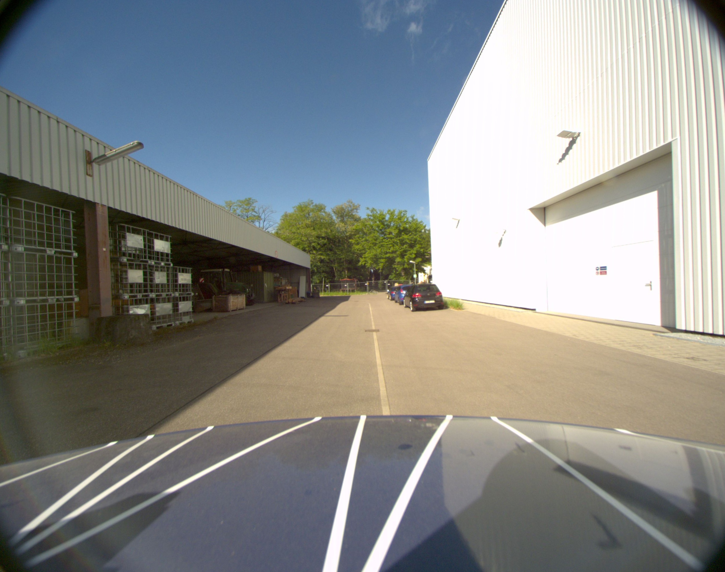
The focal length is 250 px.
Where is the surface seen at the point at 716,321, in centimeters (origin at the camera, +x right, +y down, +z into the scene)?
(700, 64, 505)

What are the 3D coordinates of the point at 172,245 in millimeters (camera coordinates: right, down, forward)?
(-13848, -3143, 18440)

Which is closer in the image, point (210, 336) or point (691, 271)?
point (691, 271)

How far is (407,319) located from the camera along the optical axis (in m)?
11.7

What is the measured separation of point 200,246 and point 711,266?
23.3 meters

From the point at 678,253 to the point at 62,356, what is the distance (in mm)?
14329

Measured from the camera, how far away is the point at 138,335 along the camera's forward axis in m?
6.97

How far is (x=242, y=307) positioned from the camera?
16.6m

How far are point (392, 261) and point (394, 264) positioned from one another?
8.70 ft

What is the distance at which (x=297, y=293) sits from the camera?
28.1 metres

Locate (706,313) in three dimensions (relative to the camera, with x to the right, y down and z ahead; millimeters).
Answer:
(6981, 508, 5193)

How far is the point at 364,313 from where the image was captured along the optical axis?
1552cm

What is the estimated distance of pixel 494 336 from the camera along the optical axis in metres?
7.28

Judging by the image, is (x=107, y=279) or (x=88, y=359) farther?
(x=107, y=279)

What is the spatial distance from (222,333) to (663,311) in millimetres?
12989

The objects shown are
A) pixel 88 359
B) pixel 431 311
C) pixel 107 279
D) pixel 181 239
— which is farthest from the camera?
pixel 181 239

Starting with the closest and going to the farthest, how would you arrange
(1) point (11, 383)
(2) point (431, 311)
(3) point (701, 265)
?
(1) point (11, 383) < (3) point (701, 265) < (2) point (431, 311)

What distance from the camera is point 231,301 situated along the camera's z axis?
49.9ft

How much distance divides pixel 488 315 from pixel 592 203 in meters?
5.37

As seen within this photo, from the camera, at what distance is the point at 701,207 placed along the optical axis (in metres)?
5.22

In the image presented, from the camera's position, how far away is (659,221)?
655 centimetres

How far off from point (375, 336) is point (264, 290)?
56.2ft

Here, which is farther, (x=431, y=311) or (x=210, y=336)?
(x=431, y=311)
